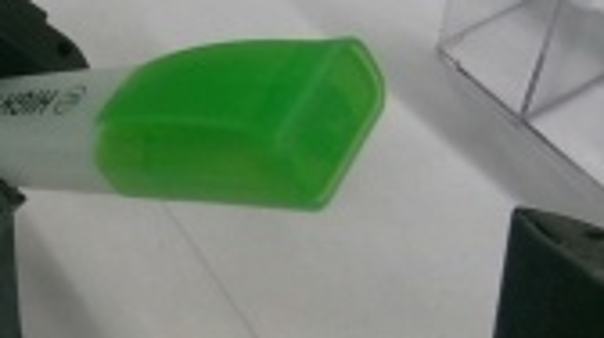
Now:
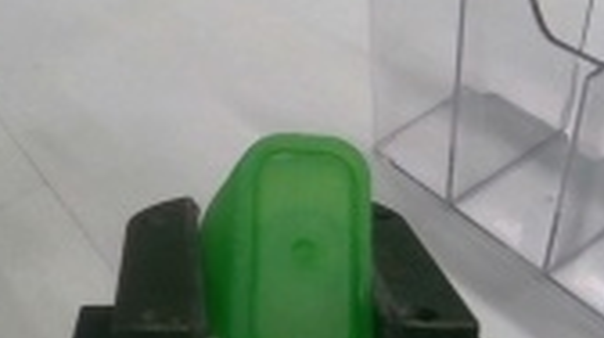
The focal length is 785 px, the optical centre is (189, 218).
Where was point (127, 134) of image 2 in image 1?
[155, 7]
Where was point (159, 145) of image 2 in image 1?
[192, 23]
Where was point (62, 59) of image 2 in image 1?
out of view
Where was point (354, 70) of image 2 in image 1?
out of view
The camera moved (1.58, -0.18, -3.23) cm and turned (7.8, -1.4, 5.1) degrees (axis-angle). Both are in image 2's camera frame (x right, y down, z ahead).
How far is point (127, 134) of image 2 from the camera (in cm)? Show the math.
Same point in image 1: (155, 7)
Lens distortion: small
Without the rotation = (155, 7) rotated by (-7.8, 1.4, -5.1) degrees = (161, 121)
Disparity in x = 161 - 127 = 34 px
Pixels from centre = 161 - 189 = -28 px
Depth = (focal length * move right - pixels from centre * move ahead) / disparity = (785 * 1.58 - (-28) * (-3.23)) / 34 = (1240.3 - 90.44) / 34 = 1149.86 / 34 = 33.8 cm
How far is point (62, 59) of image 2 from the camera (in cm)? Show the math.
Same point in image 1: out of view, so can't triangulate
Depth ≈ 38.6 cm
